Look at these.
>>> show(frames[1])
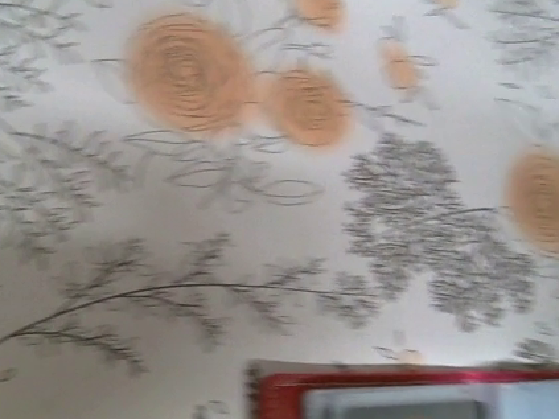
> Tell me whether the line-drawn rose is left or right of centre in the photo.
left
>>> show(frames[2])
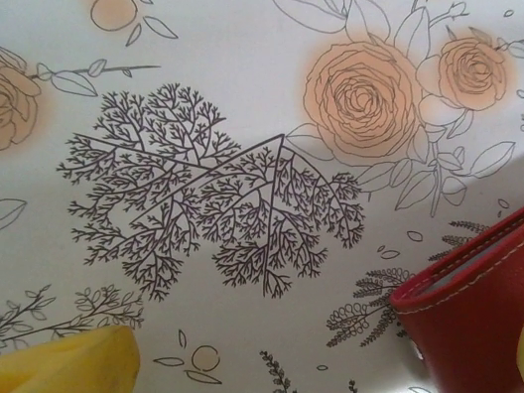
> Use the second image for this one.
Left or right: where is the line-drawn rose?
right
